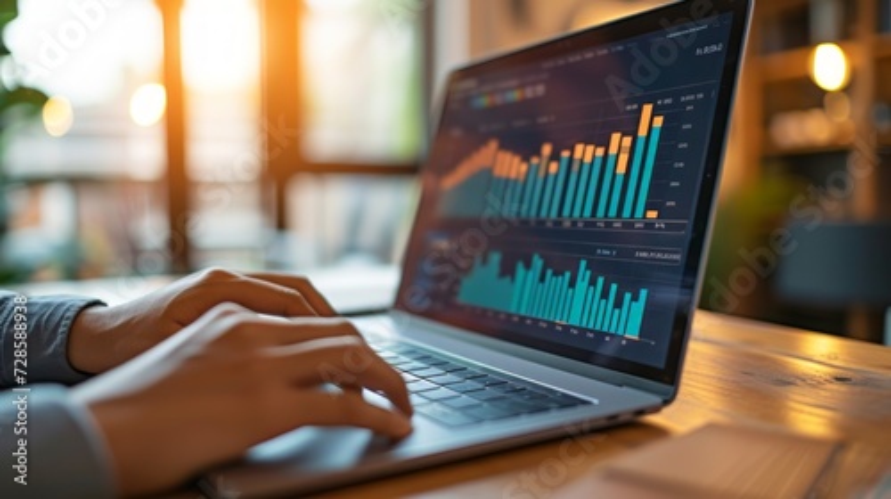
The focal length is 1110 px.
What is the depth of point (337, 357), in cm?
79.4
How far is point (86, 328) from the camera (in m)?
0.97
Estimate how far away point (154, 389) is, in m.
0.72
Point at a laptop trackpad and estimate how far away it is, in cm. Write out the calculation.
Location: (321, 448)
Opposite edges: (248, 453), (396, 444)
Span in pixels = √((396 − 248)² + (453 − 444)²) = 148 px
Actual span ≈ 10.3 cm
Distance from the camera = focal length × actual span / span in pixels = 1110 × 10.3 / 148 = 77.2 cm
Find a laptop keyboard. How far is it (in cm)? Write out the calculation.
Location: (467, 387)
Opposite edges: (375, 350), (588, 403)
Span in pixels = √((588 − 375)² + (403 − 350)²) = 219 px
Actual span ≈ 17.8 cm
Distance from the camera = focal length × actual span / span in pixels = 1110 × 17.8 / 219 = 90.2 cm
